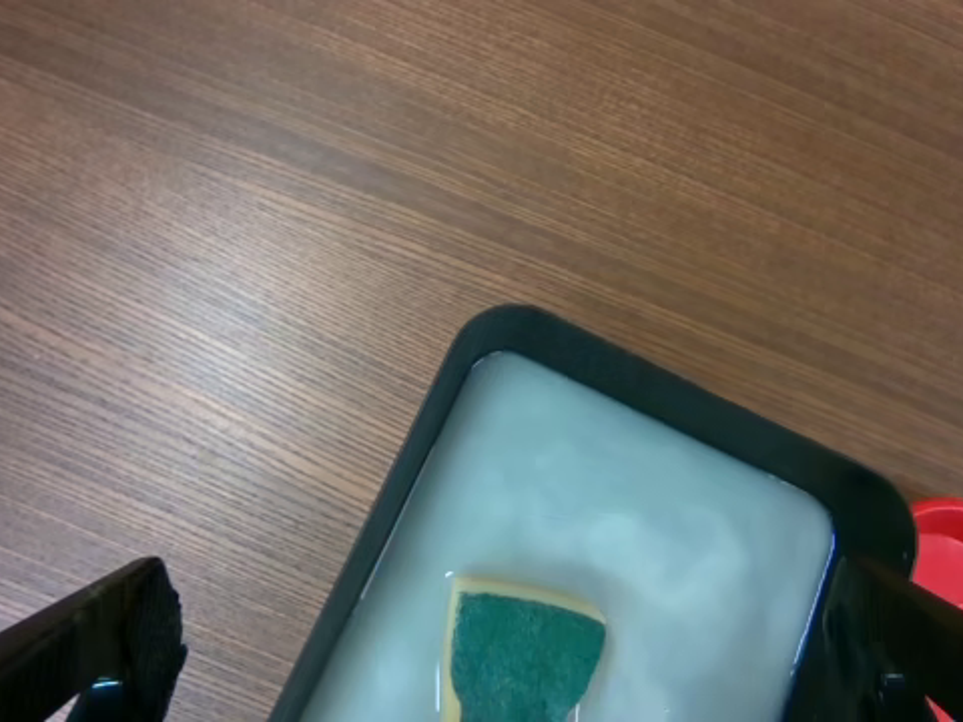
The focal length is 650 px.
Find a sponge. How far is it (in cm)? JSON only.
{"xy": [524, 632], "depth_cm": 22.3}
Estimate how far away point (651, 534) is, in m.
0.27
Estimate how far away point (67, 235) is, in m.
0.27
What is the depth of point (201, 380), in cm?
26.5
